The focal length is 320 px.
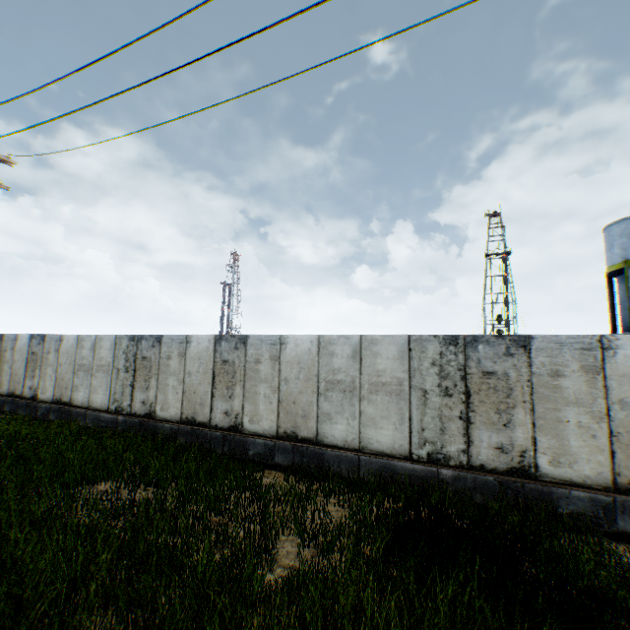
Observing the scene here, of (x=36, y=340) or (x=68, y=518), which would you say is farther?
(x=36, y=340)

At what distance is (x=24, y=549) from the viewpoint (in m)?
4.73

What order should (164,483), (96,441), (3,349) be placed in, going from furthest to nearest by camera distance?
(3,349)
(96,441)
(164,483)

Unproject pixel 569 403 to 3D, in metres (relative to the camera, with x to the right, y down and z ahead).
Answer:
(5.12, 1.77, 6.33)

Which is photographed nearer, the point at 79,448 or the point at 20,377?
the point at 79,448

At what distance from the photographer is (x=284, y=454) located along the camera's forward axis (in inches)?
342

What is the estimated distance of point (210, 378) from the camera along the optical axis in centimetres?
1012

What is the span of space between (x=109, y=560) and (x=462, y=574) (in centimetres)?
497

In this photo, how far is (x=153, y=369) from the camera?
11.2m

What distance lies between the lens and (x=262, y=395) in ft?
30.4

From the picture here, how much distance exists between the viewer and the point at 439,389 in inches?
289

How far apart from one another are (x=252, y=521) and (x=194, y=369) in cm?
567

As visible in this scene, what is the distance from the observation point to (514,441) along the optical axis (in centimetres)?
662

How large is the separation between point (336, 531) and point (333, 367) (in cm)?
386

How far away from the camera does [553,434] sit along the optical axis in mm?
6371

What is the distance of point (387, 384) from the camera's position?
784 cm

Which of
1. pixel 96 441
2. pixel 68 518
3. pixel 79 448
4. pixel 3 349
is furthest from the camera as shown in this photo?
pixel 3 349

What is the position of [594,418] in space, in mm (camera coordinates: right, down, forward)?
(5447, 2027, 6148)

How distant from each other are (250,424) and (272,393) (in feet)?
3.89

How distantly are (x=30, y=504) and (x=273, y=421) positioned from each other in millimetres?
5162

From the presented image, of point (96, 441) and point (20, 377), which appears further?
point (20, 377)

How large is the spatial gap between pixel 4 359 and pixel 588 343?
22.7 meters

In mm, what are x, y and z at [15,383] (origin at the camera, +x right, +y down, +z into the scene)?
(-14080, 3214, 14797)
